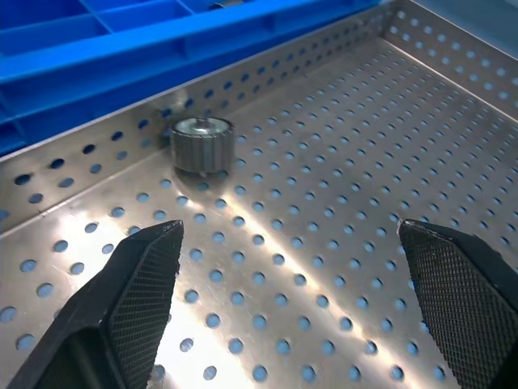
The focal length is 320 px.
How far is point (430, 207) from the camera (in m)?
0.23
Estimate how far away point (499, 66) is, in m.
0.30
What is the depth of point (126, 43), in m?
0.17
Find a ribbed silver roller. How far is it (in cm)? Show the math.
Pixel: (202, 142)
Opposite edges: (171, 145), (233, 145)
Apparent size = 233 - 171 = 62 px
True size ≈ 3.6 cm
Distance from the camera = focal length * true size / apparent size = 320 * 3.6 / 62 = 18.6 cm
